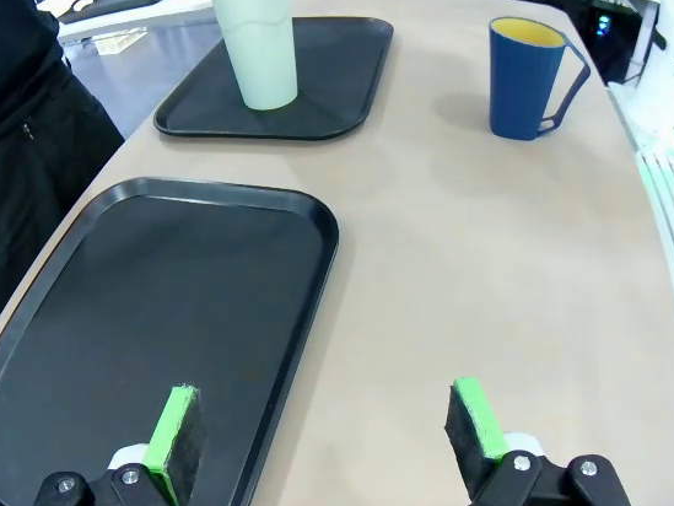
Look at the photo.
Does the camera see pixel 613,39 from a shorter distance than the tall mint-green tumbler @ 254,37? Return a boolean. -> False
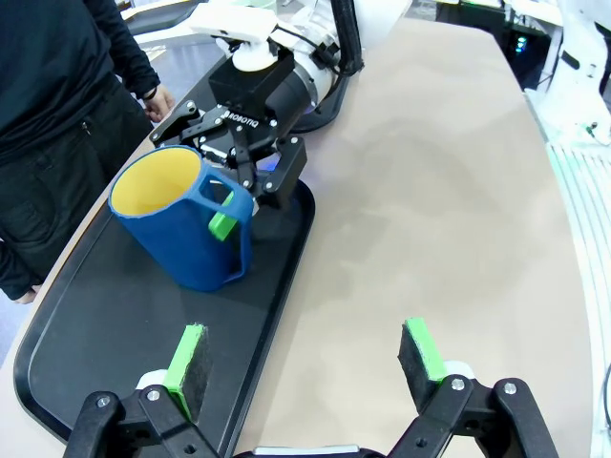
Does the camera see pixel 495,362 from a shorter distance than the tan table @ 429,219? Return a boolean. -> True
